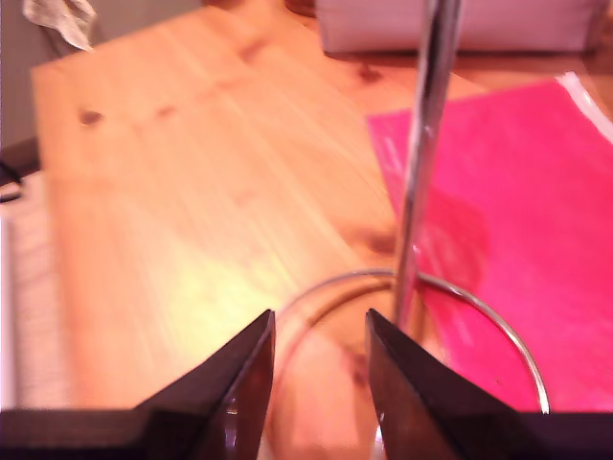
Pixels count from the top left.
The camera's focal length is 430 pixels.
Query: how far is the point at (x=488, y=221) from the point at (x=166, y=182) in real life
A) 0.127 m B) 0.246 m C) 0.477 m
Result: B
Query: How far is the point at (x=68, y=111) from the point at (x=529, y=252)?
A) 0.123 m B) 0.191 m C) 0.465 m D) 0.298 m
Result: C
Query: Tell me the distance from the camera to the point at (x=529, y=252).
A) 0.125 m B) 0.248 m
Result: B
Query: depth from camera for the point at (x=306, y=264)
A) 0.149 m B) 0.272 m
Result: B
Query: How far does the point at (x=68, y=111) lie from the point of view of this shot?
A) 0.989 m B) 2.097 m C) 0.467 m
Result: C
